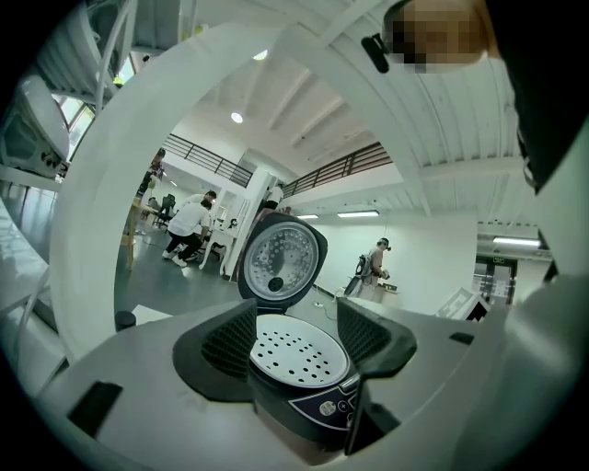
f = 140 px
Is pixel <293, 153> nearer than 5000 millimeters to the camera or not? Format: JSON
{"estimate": false}
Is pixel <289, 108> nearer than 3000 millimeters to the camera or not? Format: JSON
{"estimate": false}
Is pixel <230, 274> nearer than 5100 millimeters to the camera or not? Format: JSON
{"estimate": true}
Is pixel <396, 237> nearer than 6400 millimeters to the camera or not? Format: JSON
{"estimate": true}
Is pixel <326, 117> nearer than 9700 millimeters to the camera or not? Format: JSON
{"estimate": true}
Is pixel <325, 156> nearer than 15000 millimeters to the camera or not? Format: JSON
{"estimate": true}
